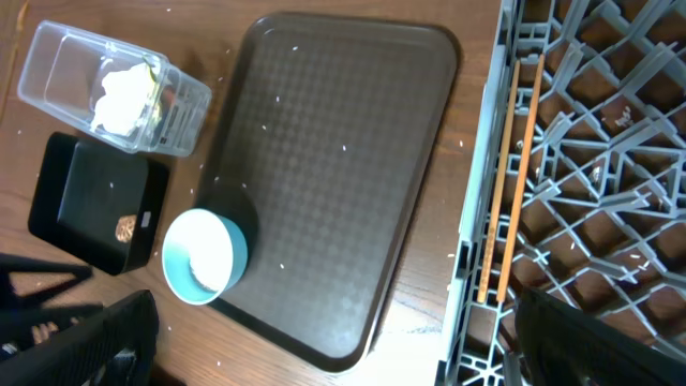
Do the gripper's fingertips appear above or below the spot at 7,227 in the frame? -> Below
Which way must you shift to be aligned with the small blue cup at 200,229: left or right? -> Left
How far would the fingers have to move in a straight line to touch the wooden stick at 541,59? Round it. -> About 35 centimeters
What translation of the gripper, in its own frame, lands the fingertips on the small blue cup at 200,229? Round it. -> 19 centimeters to the left, 17 centimeters down, 33 centimeters forward
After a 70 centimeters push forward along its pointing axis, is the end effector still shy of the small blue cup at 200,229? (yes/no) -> No
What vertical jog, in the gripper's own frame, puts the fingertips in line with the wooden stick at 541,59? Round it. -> 5 centimeters up
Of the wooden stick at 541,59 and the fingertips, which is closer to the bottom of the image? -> The fingertips
